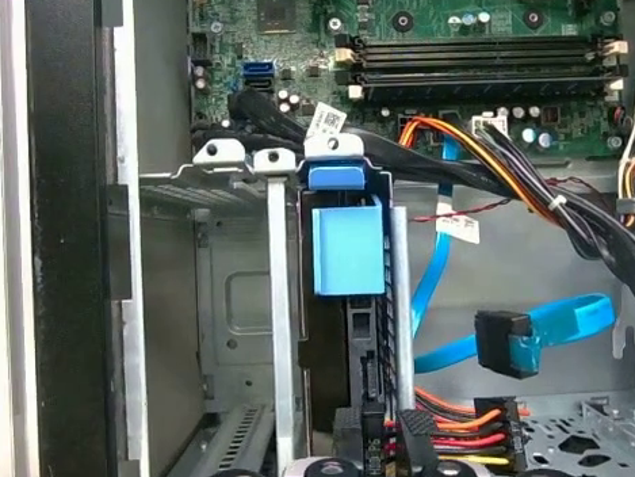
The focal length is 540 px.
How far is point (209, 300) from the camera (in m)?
0.312
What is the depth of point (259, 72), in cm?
29.5
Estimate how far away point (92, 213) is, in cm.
14.2
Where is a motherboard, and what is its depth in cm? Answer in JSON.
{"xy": [374, 7], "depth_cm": 30.3}
